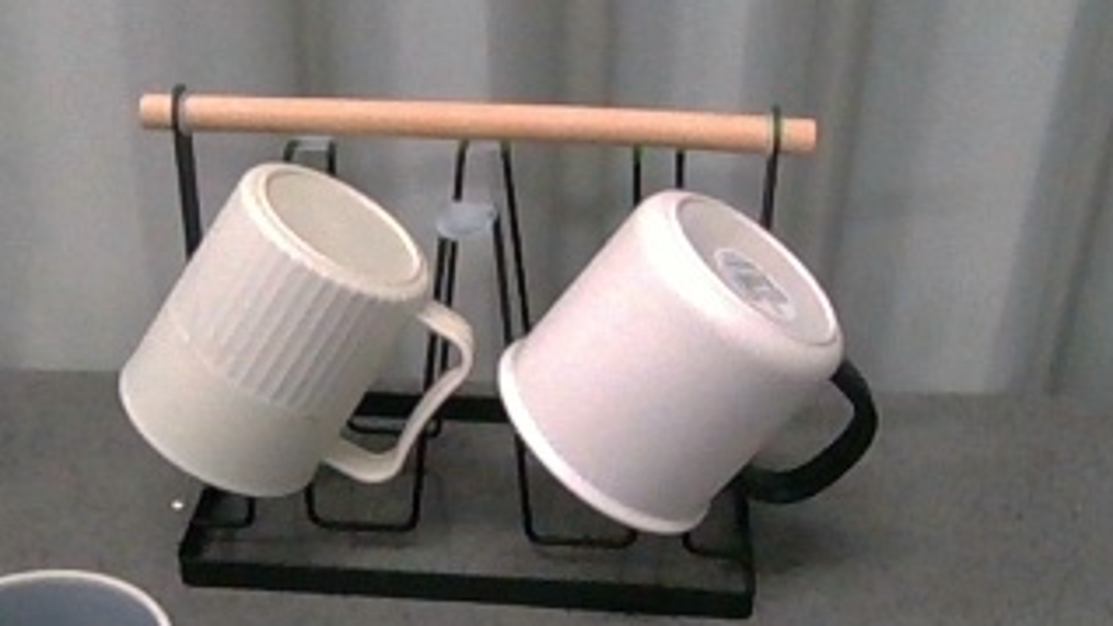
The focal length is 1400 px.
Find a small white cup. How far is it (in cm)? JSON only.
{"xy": [306, 285], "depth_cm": 46.0}
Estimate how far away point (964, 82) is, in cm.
63.2
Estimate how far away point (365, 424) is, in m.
0.611
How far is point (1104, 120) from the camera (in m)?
0.648
